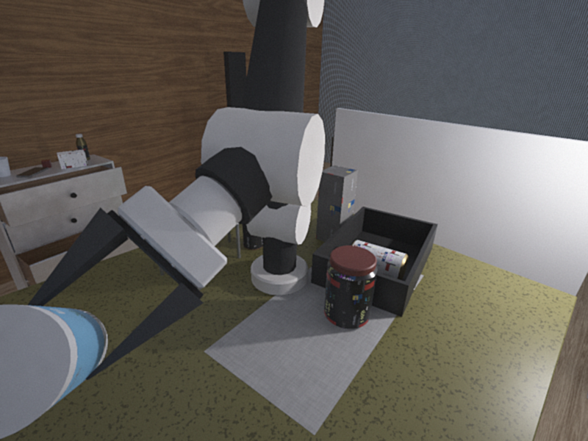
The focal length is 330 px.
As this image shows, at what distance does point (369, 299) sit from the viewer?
57.9cm

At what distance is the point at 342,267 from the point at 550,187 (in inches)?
27.13

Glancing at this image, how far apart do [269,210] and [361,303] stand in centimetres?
24.0

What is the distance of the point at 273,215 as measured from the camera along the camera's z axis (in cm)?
62.2

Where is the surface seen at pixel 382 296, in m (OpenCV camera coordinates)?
(0.172, 0.148, 0.639)

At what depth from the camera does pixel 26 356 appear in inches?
6.69

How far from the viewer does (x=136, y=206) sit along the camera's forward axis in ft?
0.889

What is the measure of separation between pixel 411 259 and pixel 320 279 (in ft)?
0.855

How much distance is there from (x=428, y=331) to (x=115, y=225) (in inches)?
21.76

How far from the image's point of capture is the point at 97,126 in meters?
2.354

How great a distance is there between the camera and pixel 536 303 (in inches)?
26.73

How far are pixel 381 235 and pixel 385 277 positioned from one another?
0.311 m

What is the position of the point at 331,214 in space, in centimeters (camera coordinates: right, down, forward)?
(9.7, -1.6, 84.1)

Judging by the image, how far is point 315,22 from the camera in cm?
52.2

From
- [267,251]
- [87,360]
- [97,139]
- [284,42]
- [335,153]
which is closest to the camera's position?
[87,360]

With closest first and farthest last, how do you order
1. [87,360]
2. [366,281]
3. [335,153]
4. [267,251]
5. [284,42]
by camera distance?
[87,360]
[284,42]
[366,281]
[267,251]
[335,153]

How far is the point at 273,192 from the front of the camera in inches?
12.73

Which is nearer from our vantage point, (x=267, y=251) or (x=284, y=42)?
(x=284, y=42)

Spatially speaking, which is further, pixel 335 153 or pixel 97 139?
pixel 97 139

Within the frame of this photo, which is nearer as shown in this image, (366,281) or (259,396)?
(259,396)

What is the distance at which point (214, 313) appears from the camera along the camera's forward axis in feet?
2.070

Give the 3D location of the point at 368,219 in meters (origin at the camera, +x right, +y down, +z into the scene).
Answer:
(0.209, -0.003, 0.919)

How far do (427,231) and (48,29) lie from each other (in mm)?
2460
